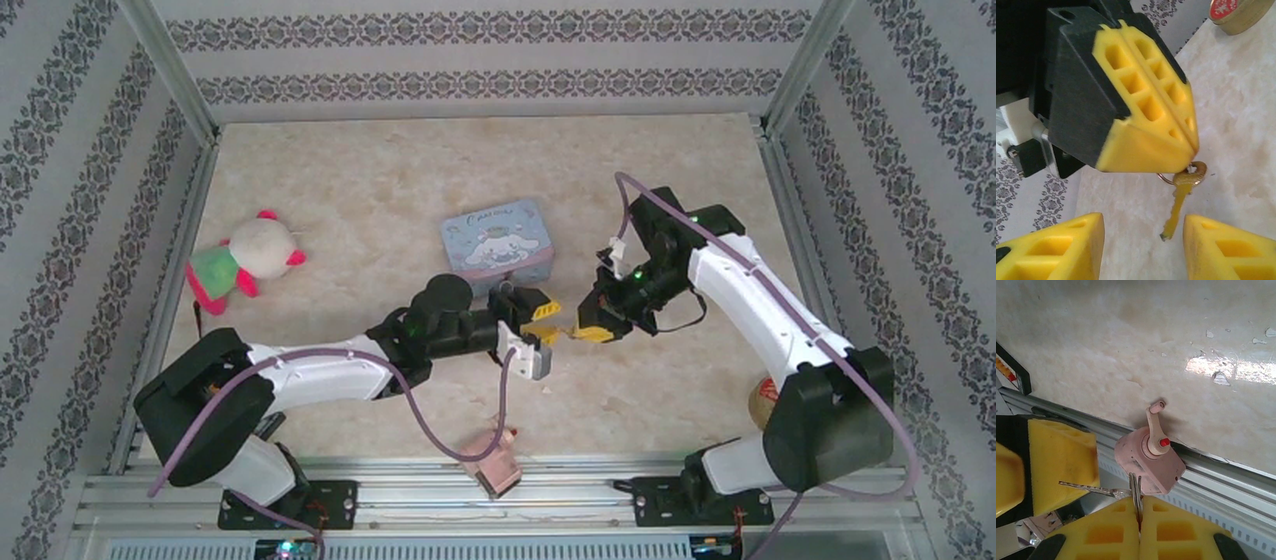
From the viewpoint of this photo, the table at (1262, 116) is 26.2 cm away.
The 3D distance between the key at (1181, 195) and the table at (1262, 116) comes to 20.9 cm.
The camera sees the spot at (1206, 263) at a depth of 6.4 cm.
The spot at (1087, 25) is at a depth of 8.3 cm.
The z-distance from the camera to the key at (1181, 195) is 10.4 cm.
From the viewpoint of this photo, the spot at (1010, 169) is 66.6 cm away.
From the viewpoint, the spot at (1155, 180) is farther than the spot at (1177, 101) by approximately 29.4 cm.
